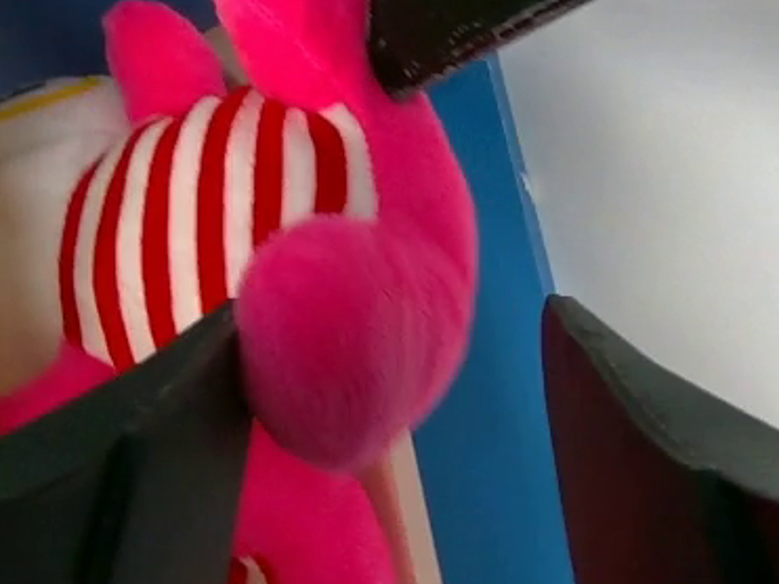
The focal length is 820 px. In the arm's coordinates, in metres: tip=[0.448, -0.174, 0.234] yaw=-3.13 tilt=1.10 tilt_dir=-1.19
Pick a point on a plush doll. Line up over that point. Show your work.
Plush doll: pixel (103, 211)
Where the gripper would land: (398, 318)
Offset right in the image: about -0.065 m
Offset up in the image: about 0.023 m
Image right, in the arm's axes = (cos(yaw), sin(yaw)) = (cos(-3.13), sin(-3.13)) = (-1.000, -0.012)
Image up, in the arm's axes = (-sin(yaw), cos(yaw)) = (0.012, -1.000)
Move = offset right * image right + offset up * image up = -0.065 * (-1.000, -0.012) + 0.023 * (0.012, -1.000) = (0.065, -0.022) m
Target = tip + move = (0.448, -0.174) + (0.065, -0.022) = (0.513, -0.196) m
Distance to move = sqrt(0.065^2 + (-0.022)^2) = 0.069 m
Lined up to begin with (within 0.02 m)? 0.069 >= 0.02, so no
